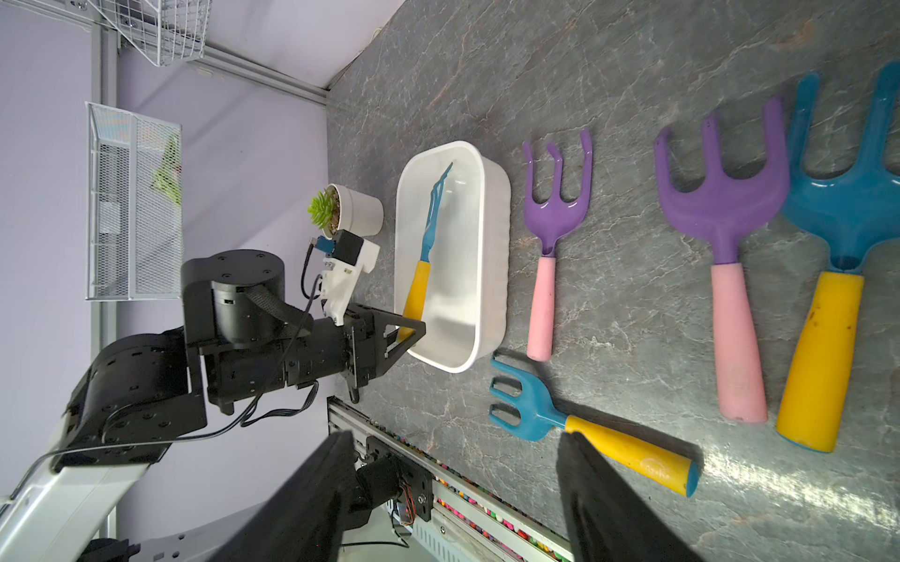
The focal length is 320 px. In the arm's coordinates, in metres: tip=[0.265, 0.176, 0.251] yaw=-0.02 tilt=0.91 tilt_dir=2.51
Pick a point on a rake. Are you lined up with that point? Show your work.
Rake: at (418, 284)
Where the gripper would land if lowered vertically: (667, 340)
Gap right in the picture: about -0.246 m
Gap up in the picture: about 0.039 m
Picture right, in the arm's axes = (cos(yaw), sin(yaw)) = (cos(-0.02), sin(-0.02)) = (1.000, -0.020)
Picture up, in the arm's axes = (-sin(yaw), cos(yaw)) = (0.020, 1.000)
Move = gap right * picture right + gap up * picture up = -0.246 * (1.000, -0.020) + 0.039 * (0.020, 1.000) = (-0.245, 0.044) m
Goal = tip + move = (0.265, 0.176) + (-0.245, 0.044) = (0.020, 0.220) m
Distance to move = sqrt((-0.245)^2 + 0.044^2) = 0.249 m
Lined up (within 0.02 m)? 0.249 >= 0.02, so no
